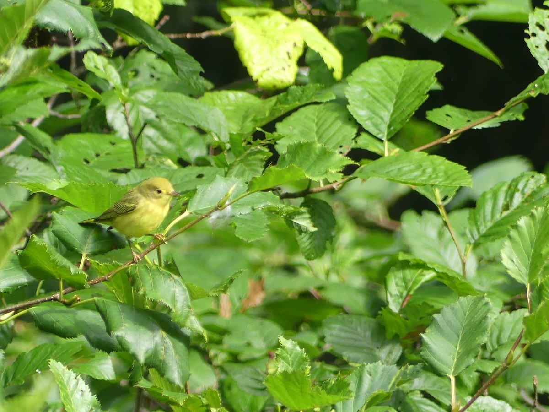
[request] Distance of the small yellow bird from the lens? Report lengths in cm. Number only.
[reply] 98.6
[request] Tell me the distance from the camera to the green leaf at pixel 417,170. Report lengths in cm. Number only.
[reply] 83.8
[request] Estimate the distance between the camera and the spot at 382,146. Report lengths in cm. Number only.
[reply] 97.6
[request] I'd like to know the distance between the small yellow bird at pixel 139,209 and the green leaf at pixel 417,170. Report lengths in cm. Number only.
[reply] 31.0
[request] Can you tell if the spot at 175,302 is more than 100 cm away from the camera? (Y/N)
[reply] N
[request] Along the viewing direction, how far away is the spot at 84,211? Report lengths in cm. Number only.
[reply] 84.5
